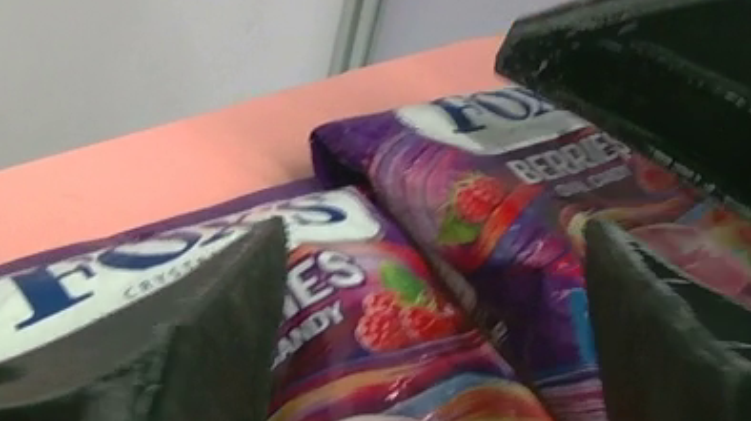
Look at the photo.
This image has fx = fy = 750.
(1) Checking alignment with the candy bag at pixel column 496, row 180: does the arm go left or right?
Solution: right
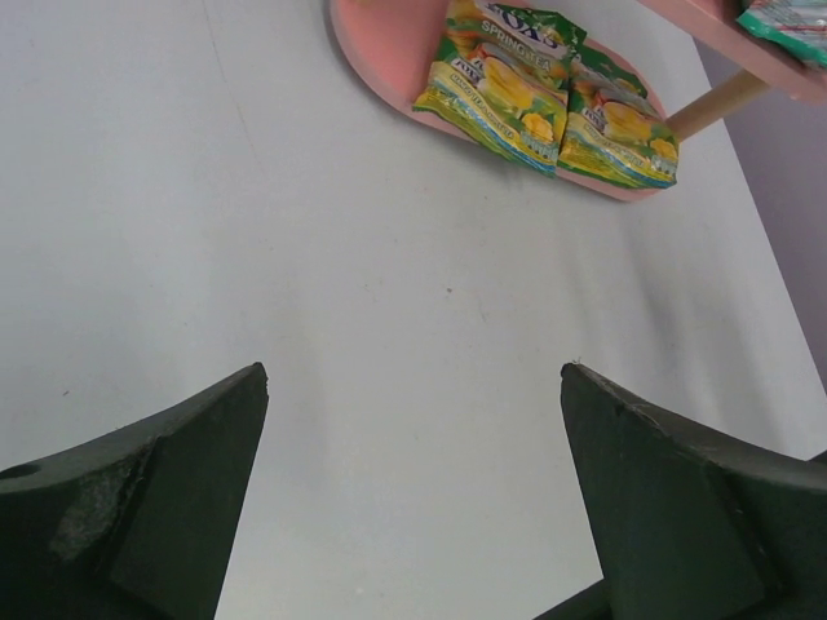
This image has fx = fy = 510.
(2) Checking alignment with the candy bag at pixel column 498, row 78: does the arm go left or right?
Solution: right
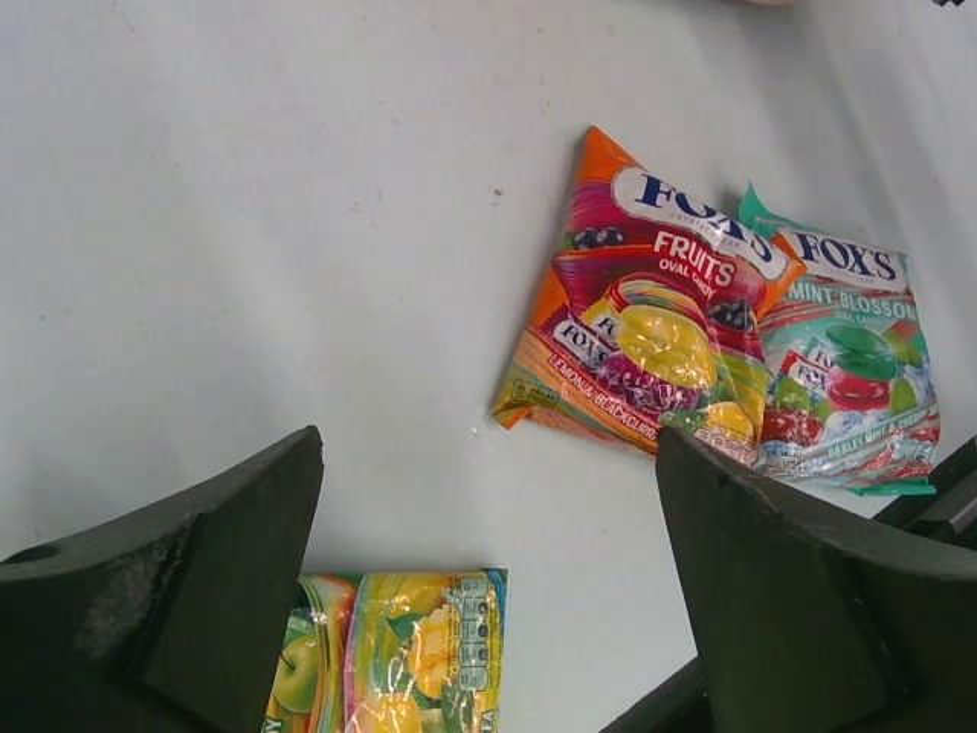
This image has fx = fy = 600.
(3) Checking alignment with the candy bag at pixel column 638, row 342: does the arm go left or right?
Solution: right
